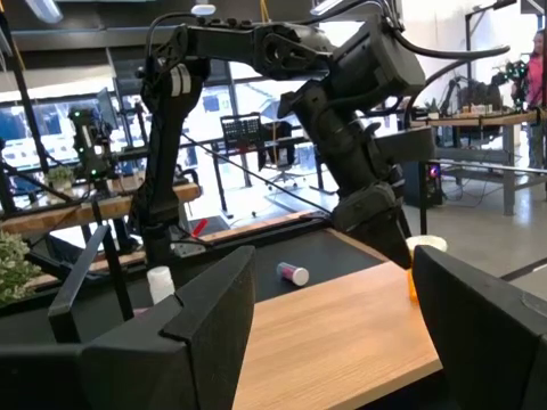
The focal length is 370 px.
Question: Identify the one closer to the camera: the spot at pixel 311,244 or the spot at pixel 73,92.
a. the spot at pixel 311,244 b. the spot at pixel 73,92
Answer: a

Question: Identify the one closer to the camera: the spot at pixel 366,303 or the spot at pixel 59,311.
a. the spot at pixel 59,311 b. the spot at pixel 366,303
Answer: a

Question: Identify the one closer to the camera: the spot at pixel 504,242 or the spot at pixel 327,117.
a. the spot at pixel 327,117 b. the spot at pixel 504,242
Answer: a

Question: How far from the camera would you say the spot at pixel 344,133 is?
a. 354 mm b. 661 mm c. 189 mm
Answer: a

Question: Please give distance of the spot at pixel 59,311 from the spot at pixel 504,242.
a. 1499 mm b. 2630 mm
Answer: b

